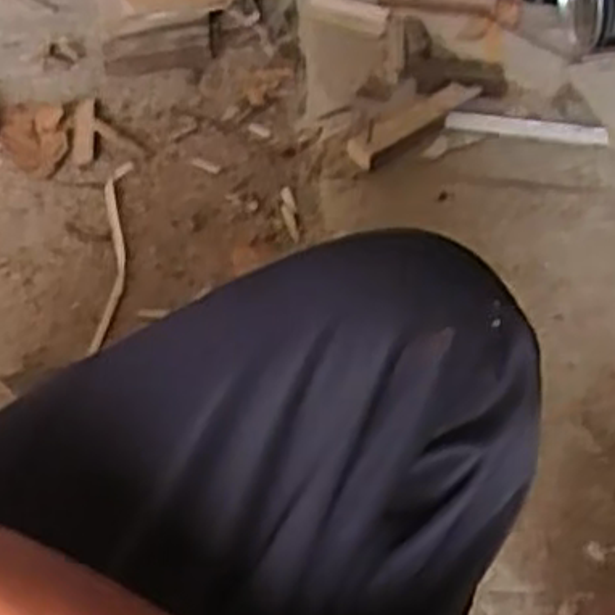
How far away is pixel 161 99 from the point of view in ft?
3.623

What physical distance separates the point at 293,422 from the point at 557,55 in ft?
2.544

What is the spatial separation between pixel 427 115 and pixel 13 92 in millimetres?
449

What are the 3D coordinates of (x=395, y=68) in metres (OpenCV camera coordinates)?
(0.085, -0.227, 1.031)

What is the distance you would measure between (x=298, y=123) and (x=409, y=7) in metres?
0.172

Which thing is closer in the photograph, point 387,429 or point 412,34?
point 387,429

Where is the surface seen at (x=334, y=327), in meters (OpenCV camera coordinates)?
(0.010, 0.007, 0.371)

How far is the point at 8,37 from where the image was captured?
119.3 cm

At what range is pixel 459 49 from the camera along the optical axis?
1076 millimetres

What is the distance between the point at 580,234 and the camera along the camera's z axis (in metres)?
0.903

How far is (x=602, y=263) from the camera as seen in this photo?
88.1 cm

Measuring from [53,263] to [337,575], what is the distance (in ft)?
2.128

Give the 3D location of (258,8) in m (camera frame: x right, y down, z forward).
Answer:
(-0.052, -0.321, 1.179)

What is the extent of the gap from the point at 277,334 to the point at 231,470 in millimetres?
53

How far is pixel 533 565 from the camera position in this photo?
0.704 meters

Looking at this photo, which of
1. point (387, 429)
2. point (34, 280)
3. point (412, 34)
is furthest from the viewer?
point (412, 34)

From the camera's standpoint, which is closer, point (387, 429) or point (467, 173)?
point (387, 429)

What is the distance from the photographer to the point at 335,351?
367 millimetres

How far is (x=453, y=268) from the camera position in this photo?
1.292 ft

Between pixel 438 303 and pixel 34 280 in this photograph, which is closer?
pixel 438 303

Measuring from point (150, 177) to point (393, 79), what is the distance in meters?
0.250

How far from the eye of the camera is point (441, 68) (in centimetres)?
102.8

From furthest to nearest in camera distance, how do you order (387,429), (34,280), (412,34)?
(412,34) → (34,280) → (387,429)
